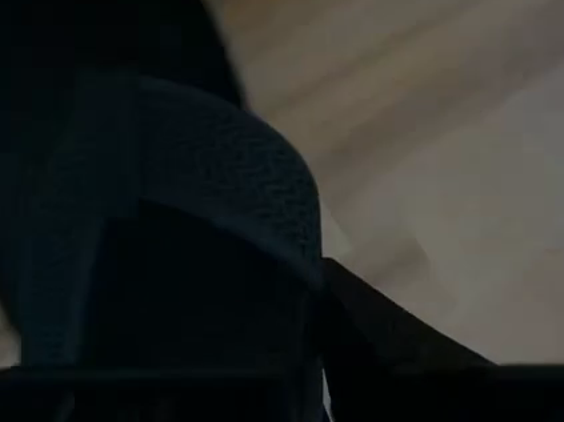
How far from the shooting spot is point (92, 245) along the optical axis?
10.8cm

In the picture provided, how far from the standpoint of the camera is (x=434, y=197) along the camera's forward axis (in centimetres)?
19.7

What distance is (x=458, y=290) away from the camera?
194 millimetres

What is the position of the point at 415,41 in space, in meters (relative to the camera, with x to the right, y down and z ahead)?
(0.063, -0.081, 0.205)

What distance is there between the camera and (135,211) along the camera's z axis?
0.10m

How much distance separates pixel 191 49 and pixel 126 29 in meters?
0.03

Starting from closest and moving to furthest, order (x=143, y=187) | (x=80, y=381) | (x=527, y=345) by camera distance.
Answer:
(x=80, y=381)
(x=143, y=187)
(x=527, y=345)

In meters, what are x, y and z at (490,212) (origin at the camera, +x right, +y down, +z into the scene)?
(0.095, 0.001, 0.199)

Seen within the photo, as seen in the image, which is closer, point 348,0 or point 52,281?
point 52,281

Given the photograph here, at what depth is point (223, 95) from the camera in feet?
0.63

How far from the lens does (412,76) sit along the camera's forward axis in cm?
20.3

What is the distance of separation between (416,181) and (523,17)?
101 millimetres

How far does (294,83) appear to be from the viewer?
197 millimetres

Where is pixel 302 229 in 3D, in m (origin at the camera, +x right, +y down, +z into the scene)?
(0.005, 0.004, 0.102)

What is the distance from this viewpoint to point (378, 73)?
20.2 centimetres

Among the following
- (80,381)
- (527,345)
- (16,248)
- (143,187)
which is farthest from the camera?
(527,345)

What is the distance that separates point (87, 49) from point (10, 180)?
0.07 m

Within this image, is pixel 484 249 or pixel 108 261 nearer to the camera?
pixel 108 261

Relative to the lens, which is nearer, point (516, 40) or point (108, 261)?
point (108, 261)

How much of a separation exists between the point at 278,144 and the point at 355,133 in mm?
101

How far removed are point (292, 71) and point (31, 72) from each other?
0.11 m

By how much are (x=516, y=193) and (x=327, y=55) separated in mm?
109

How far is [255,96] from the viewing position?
0.639 feet
